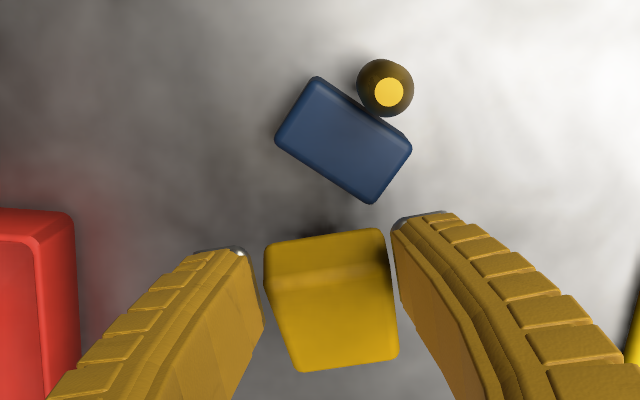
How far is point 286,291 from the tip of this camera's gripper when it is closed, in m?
0.01

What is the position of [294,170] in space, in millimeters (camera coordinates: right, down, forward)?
(-9, -11, 201)

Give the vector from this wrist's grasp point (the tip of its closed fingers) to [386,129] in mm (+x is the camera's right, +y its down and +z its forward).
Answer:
(19, -46, 9)

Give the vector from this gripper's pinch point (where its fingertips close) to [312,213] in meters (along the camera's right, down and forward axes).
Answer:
(-0.005, -0.019, 0.039)

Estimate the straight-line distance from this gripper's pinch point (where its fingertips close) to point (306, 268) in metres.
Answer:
0.008

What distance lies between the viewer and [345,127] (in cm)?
17.4

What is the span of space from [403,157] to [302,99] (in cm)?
3.7

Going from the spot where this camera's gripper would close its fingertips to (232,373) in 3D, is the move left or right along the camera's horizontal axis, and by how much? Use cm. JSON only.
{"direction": "left", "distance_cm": 2.4}

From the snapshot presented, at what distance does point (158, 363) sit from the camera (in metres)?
0.11

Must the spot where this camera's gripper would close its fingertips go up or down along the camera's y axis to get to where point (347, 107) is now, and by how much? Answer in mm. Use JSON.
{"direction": "up", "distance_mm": 53}

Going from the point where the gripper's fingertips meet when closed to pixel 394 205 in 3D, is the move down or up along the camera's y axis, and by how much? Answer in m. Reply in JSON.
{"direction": "up", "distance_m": 0.022}

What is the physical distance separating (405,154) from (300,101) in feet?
0.12

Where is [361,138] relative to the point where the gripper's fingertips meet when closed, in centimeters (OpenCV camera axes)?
(1.1, -4.3, 0.9)

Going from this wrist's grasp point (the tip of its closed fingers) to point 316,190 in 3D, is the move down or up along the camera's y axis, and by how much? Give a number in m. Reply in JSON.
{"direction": "up", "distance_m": 0.027}

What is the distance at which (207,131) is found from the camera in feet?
0.65

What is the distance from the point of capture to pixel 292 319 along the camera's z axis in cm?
18.0

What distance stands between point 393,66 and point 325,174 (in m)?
0.04

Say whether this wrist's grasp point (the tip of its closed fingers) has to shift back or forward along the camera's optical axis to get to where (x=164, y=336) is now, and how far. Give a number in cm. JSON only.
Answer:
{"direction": "back", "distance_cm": 4.7}

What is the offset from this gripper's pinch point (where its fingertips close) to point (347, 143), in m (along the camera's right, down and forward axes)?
(0.007, -0.042, 0.009)

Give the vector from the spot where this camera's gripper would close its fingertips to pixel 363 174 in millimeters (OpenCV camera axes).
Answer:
(12, -32, 12)
